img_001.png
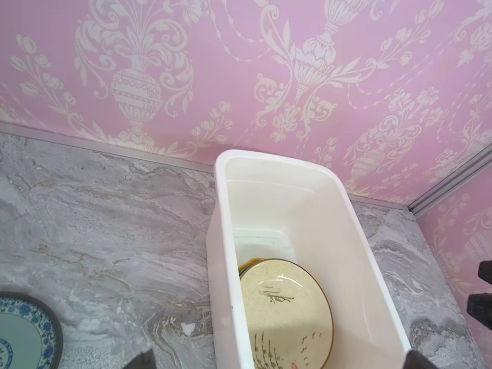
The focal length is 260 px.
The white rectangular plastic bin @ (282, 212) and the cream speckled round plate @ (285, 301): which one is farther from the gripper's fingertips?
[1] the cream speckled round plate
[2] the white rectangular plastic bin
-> 2
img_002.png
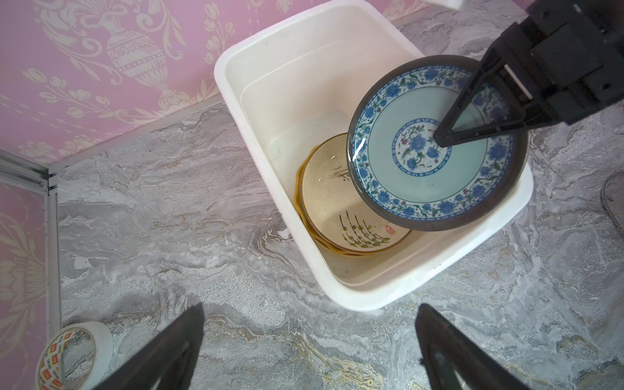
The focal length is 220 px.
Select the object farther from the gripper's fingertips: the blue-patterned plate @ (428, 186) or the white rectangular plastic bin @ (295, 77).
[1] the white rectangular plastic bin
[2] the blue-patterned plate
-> 1
